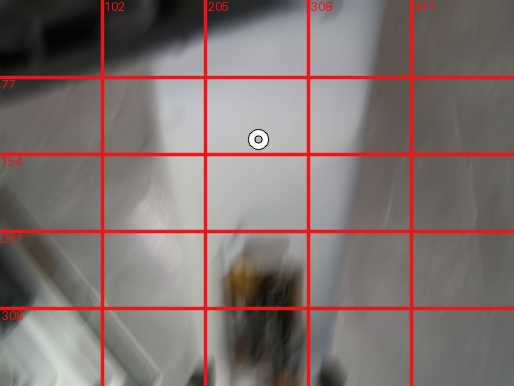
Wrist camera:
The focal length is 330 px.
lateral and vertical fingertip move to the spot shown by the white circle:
left: 1 millimeter, up: 65 millimeters
